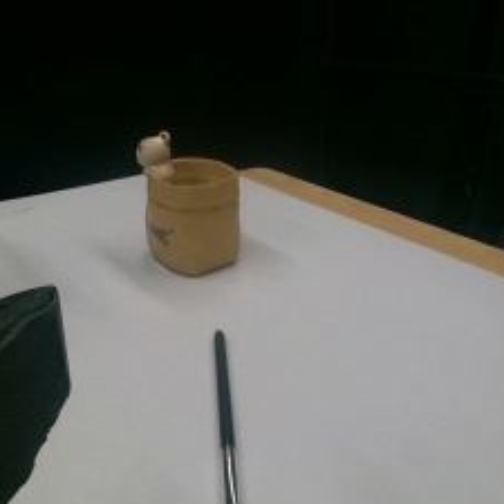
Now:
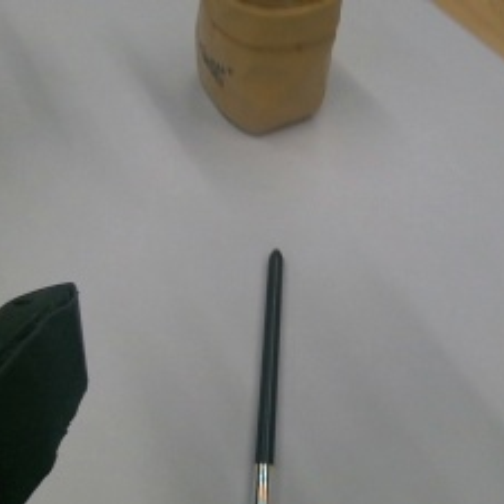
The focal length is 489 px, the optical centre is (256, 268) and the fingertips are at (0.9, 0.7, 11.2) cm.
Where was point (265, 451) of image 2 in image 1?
[227, 437]
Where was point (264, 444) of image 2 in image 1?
[226, 433]
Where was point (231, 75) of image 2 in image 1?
[172, 233]
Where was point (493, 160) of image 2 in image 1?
[370, 272]
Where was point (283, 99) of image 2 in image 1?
[210, 246]
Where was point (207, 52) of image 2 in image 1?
[154, 225]
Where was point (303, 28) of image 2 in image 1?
[215, 195]
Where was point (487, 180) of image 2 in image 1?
[368, 282]
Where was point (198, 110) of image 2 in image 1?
[150, 269]
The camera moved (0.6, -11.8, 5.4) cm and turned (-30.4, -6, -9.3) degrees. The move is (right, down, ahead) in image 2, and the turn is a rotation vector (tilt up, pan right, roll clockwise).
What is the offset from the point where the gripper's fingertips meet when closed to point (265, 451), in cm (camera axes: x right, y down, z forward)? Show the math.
Same point in image 1: (227, 437)
Lens distortion: small
Corrected for the turn = (227, 437) rotated by (30.4, 6, 9.3) degrees = (274, 168)
Disparity in y = 168 - 451 = -283 px
Pixels from centre = 168 - 268 = -100 px
Depth = (focal length · move down - pixels from centre · move ahead) / disparity = (489 · (-11.8) - (-100) · 5.4) / (-283) = (-5770.2 - (-540)) / (-283) = -5230.2 / (-283) = 18.5 cm
Right of the camera = (x - centre x) · depth / focal length = (265 - 256) · 18.5 / 489 = 0.3 cm
Down from the camera = (y - centre y) · depth / focal length = (451 - 268) · 18.5 / 489 = 6.9 cm
Offset = (right, down, depth) - fingertips = (0.3, 6.9, 18.5) - (0.9, 0.7, 11.2) = (-0.6, 6.2, 7.3) cm
Between the fingers? no
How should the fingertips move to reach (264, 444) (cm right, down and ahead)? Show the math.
Same point in image 1: (226, 433)
Lens distortion: small
Corrected for the turn = (226, 433) rotated by (30.4, 6, 9.3) degrees = (274, 164)
Disparity in y = 164 - 444 = -280 px
Pixels from centre = 164 - 268 = -104 px
Depth = (focal length · move down - pixels from centre · move ahead) / disparity = (489 · (-11.8) - (-104) · 5.4) / (-280) = (-5770.2 - (-561.6)) / (-280) = -5208.6 / (-280) = 18.6 cm
Right of the camera = (x - centre x) · depth / focal length = (264 - 256) · 18.6 / 489 = 0.3 cm
Down from the camera = (y - centre y) · depth / focal length = (444 - 268) · 18.6 / 489 = 6.7 cm
Offset = (right, down, depth) - fingertips = (0.3, 6.7, 18.6) - (0.9, 0.7, 11.2) = (-0.6, 6.0, 7.4) cm
Between the fingers? no
